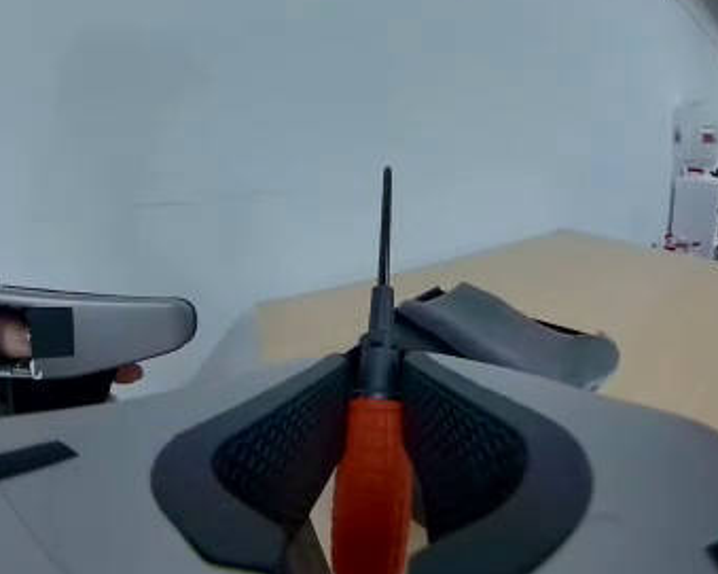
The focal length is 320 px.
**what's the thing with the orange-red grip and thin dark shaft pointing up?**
It's a screwdriver, held between the gripper fingers.

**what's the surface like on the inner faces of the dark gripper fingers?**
rows of small dash-like bumps

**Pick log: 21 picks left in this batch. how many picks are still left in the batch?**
There are 21 picks left.

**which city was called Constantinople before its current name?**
Istanbul

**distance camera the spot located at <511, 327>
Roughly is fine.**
Roughly 360 mm

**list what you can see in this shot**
A screwdriver in black gripper fingers, a folded grey item on a tan tabletop, a pale wall, part of a grey device with a hand at left, and some blurry white and red items at far right.

